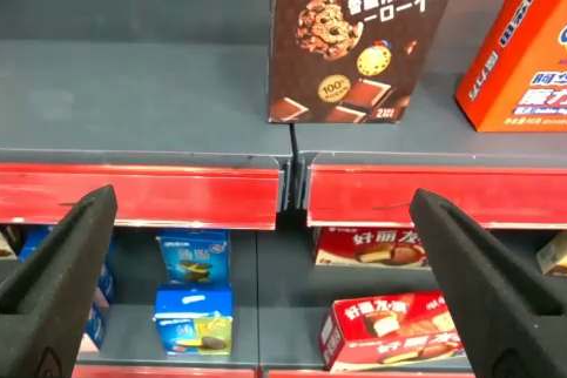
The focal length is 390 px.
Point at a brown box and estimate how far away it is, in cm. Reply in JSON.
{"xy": [349, 42], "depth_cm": 21.0}
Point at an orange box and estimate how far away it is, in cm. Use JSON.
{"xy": [537, 87], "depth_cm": 22.1}
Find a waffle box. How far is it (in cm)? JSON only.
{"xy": [387, 330], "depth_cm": 46.3}
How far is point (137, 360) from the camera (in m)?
0.538
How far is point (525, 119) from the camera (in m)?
0.238
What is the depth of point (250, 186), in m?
0.234
